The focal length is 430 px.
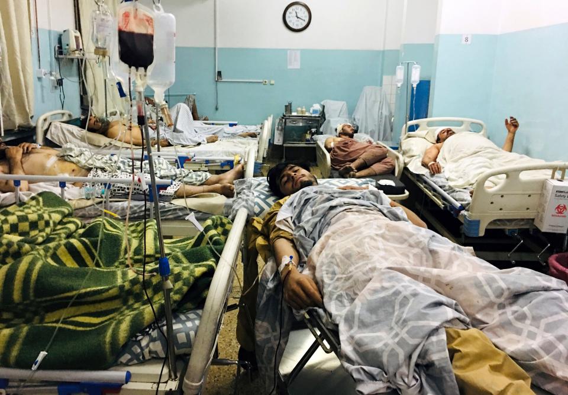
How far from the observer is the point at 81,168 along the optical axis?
3.15 m

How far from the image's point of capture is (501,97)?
4379 millimetres

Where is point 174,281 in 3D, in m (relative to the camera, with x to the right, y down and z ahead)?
(-0.34, 0.26, 1.33)

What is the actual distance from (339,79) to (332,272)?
5451mm

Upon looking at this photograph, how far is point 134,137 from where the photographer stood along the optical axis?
4379mm

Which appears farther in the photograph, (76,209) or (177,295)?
(76,209)

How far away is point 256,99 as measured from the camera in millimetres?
6605

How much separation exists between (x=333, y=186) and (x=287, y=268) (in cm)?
80

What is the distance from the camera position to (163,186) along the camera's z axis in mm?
2611

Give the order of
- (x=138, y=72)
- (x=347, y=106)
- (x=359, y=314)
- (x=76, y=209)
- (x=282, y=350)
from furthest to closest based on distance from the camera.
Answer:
(x=347, y=106)
(x=76, y=209)
(x=282, y=350)
(x=359, y=314)
(x=138, y=72)

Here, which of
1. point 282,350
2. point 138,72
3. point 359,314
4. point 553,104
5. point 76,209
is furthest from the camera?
point 553,104

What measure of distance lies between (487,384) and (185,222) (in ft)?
6.13

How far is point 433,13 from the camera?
17.5ft

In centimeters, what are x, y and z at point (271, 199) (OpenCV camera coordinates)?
(-7, 1, 238)

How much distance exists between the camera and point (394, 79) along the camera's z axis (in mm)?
5812

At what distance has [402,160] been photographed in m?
3.90

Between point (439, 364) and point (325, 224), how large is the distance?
2.99 feet

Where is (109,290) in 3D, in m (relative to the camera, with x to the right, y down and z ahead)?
(-0.51, 0.27, 1.24)

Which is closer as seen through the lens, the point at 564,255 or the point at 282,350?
the point at 282,350

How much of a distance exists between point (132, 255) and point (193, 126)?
13.0 ft

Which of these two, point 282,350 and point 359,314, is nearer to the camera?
point 359,314

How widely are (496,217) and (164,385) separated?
237cm

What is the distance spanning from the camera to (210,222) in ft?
5.88
